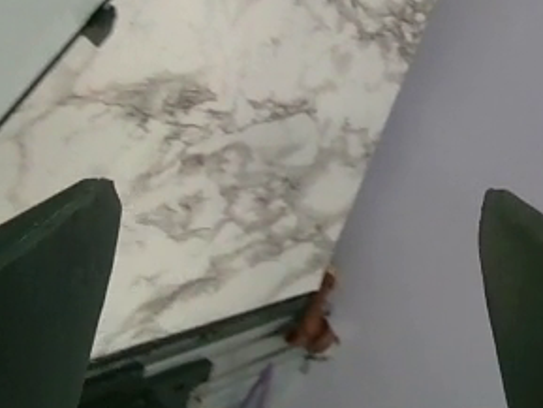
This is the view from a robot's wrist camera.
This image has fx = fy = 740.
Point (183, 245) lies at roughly 584 millimeters from the camera.
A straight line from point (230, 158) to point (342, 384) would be 390 millimeters long.
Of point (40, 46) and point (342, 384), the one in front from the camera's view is point (40, 46).
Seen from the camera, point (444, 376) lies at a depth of 796 millimeters.
